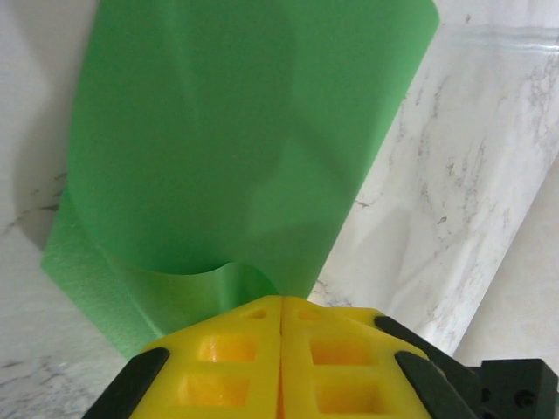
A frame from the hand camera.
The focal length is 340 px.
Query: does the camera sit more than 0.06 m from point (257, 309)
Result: Yes
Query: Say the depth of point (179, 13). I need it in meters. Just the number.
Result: 0.064
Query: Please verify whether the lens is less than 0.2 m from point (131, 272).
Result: Yes
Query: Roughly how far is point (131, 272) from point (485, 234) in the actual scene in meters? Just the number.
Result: 0.382
